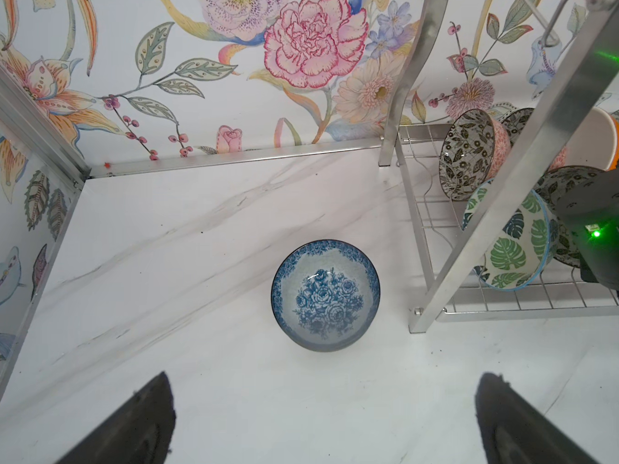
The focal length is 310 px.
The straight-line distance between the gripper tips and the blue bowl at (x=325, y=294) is eleven inches.
